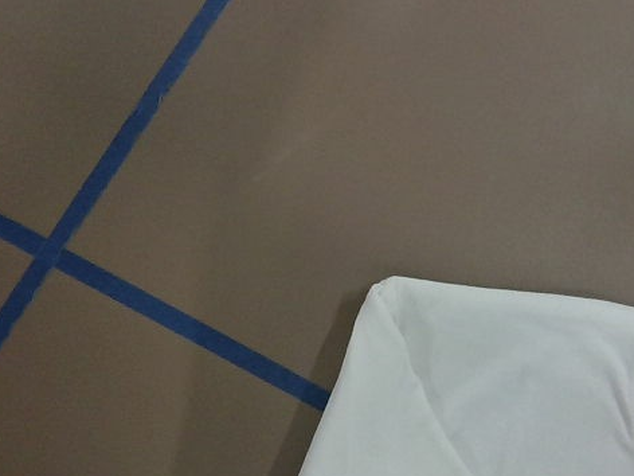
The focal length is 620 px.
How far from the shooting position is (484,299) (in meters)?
0.328

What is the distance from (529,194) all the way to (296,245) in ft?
0.441

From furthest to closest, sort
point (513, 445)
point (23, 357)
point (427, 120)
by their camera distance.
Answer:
point (427, 120), point (513, 445), point (23, 357)

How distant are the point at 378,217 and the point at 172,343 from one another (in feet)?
0.397

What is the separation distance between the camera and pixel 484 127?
34.6 cm

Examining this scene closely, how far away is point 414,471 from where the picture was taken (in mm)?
308

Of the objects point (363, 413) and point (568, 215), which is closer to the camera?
point (363, 413)

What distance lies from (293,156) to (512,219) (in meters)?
0.125

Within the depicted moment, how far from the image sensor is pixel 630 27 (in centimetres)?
37.0

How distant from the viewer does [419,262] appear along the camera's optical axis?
32.8cm

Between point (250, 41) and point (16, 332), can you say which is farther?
point (250, 41)

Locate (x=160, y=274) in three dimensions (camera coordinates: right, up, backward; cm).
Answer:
(-7.6, -1.8, -30.8)

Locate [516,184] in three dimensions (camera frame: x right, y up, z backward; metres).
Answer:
(0.111, 0.030, -0.343)

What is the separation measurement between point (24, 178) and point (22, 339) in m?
0.076

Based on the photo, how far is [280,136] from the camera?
327 millimetres

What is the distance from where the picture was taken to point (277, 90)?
331 mm

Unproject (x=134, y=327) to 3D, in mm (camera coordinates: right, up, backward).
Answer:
(-86, -42, -302)

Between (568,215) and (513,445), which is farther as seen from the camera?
(568,215)

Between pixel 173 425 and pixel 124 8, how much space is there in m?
0.210

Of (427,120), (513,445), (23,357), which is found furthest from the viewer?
(427,120)

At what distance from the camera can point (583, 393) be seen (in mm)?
327

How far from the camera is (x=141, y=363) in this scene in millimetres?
300

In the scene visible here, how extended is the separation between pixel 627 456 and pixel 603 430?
1.9 cm
